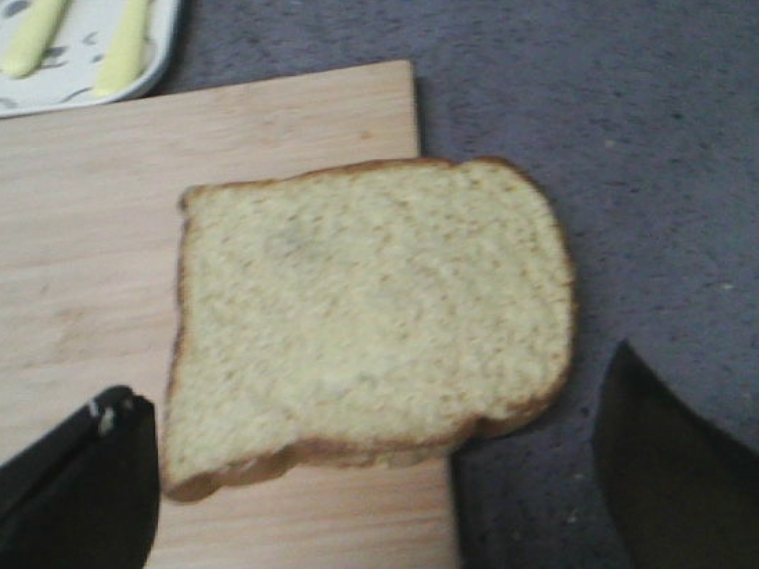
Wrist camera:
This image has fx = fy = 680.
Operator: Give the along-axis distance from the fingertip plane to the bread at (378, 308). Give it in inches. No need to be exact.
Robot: 5
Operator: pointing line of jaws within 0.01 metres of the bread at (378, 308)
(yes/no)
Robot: No.
